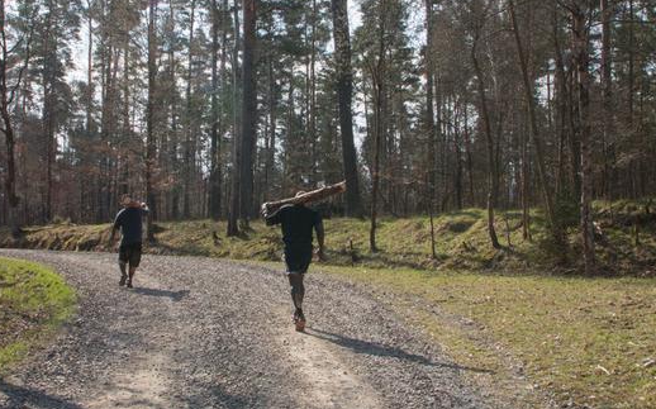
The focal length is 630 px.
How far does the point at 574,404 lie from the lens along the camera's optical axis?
626 cm

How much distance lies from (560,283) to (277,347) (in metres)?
8.70

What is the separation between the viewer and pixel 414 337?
8992mm

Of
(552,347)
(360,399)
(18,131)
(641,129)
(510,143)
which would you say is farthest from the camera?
(18,131)

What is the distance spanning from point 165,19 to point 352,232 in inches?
824

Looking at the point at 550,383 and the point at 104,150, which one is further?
the point at 104,150

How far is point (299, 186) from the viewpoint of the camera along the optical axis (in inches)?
1484

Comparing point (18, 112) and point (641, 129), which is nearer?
point (641, 129)

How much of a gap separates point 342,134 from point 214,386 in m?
18.9

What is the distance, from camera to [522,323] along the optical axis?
32.0ft

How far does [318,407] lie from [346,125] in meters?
19.4

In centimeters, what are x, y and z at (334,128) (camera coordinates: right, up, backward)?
(42, 539, -4441)

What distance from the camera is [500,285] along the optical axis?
14117 mm

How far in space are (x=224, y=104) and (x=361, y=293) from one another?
88.0 feet

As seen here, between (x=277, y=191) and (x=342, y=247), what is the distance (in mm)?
18851

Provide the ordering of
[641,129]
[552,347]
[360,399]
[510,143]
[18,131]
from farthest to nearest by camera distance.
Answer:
[18,131]
[510,143]
[641,129]
[552,347]
[360,399]

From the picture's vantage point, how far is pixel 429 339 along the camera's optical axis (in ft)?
29.1

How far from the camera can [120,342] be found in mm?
8349

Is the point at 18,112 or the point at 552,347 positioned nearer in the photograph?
the point at 552,347

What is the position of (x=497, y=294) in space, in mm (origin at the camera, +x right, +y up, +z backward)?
(3189, -1685, -12728)

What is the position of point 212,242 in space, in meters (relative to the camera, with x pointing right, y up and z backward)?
(-4.23, -1.36, -22.74)

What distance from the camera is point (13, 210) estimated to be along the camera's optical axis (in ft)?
100

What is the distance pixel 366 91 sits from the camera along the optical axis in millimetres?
39387
